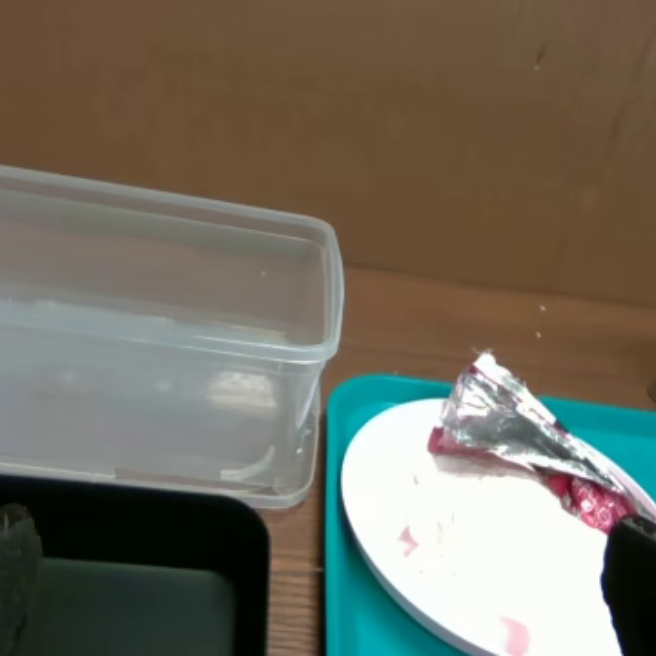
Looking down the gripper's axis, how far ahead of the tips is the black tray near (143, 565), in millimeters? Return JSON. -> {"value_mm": 126}
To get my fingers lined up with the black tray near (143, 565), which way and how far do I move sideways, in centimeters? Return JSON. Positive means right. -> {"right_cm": -8}
